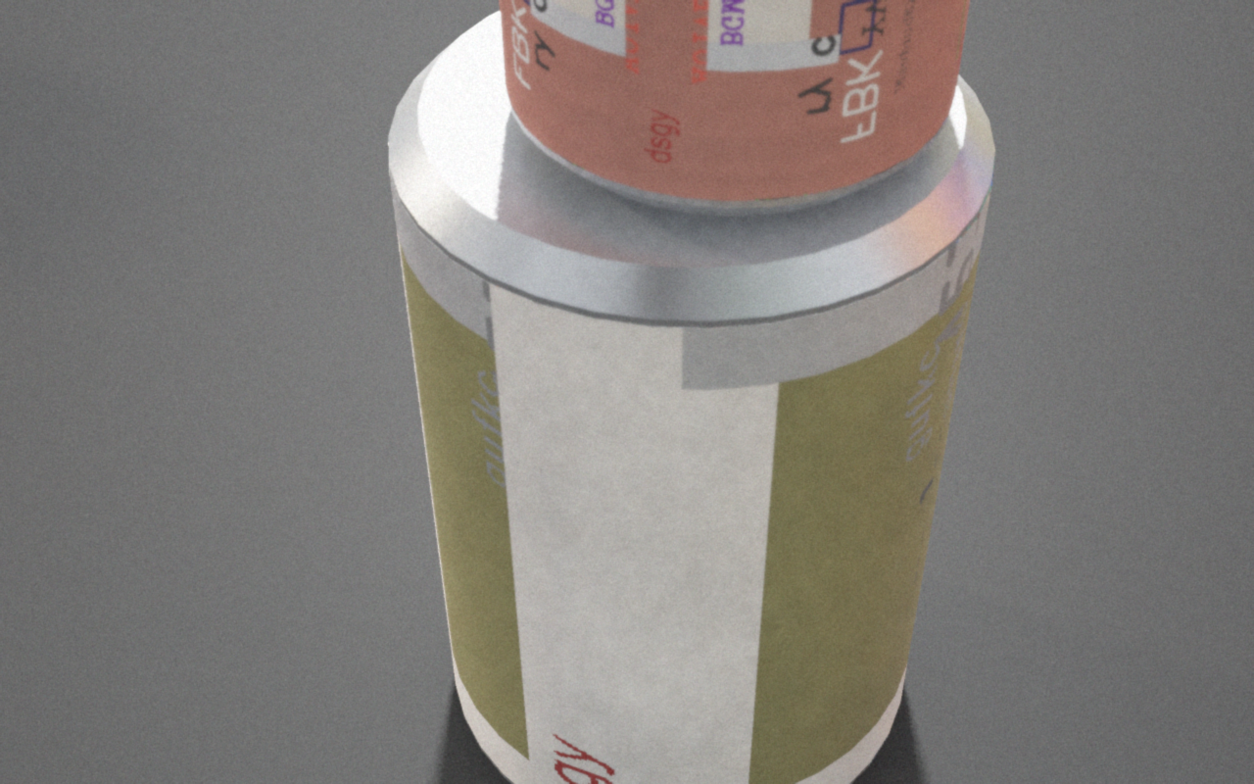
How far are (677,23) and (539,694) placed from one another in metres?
0.104

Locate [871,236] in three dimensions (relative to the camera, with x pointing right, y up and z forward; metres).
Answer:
(0.027, 0.017, 0.174)

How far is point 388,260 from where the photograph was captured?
351 millimetres

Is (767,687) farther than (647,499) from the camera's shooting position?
Yes

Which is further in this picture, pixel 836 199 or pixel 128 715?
pixel 128 715

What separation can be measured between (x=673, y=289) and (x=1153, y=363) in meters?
0.184

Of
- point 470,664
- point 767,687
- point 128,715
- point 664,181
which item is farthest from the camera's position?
point 128,715

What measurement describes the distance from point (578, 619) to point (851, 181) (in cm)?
7.0

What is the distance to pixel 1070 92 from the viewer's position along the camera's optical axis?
0.399 m

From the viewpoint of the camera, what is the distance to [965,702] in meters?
0.263

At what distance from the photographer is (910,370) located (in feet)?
0.617

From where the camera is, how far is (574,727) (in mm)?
224

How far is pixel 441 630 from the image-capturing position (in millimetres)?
274

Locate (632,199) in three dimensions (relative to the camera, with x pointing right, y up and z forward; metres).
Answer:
(0.001, 0.021, 0.179)

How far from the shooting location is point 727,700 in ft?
0.705

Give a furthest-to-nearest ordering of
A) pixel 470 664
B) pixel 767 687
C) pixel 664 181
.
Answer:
pixel 470 664
pixel 767 687
pixel 664 181

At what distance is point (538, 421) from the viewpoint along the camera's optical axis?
186 millimetres

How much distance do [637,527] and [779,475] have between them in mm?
18

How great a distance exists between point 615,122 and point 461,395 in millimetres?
43

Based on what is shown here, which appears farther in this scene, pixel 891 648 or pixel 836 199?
pixel 891 648

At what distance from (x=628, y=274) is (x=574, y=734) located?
0.082 meters

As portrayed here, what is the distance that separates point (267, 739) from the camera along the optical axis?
0.258 m

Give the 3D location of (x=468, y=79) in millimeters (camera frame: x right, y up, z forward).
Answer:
(-20, 39, 198)
